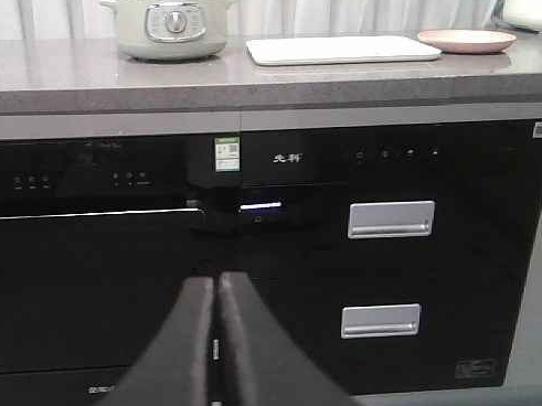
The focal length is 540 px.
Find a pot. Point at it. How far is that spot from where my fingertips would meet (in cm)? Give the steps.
Where the fingertips would meet: pixel (213, 310), depth: about 12.0 cm
Pot: pixel (162, 23), depth: about 108.3 cm
Ahead = object depth - fingertip depth = 108.3 - 12.0 = 96.3 cm
Right of the fingertips: about -9.8 cm
Down from the fingertips: about -33.0 cm
Distance = sqrt(ahead^2 + right^2 + down^2) = sqrt(96.3^2 + (-9.8)^2 + (-33.0)^2) = 102.3 cm
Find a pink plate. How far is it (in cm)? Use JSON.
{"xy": [461, 42], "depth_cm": 113.4}
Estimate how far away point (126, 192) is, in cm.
98.3
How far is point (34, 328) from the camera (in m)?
1.099
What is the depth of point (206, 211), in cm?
100.8
